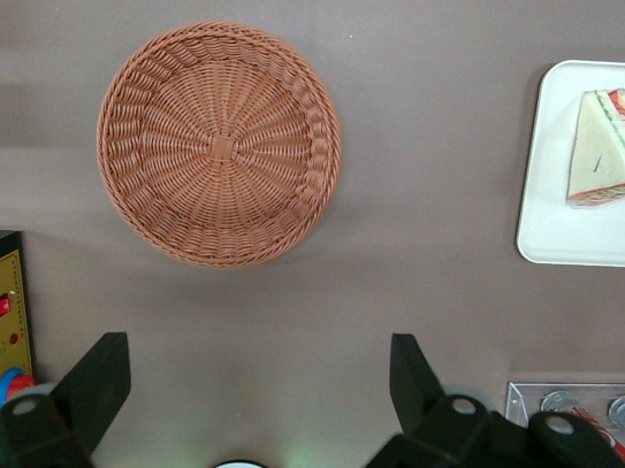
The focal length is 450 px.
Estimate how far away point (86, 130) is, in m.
0.581
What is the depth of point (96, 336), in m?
0.641
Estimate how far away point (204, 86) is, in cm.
55.6
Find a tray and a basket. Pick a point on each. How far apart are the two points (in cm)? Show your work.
Tray: at (617, 232), depth ≈ 59.7 cm
Basket: at (220, 140), depth ≈ 56.9 cm
Difference in the image plane ≈ 54.3 cm
Depth difference = 59.7 - 56.9 = 2.8 cm
Straight-line distance = √(difference in the image plane² + depth difference²) = √(54.3² + 2.8²) = 54.4 cm
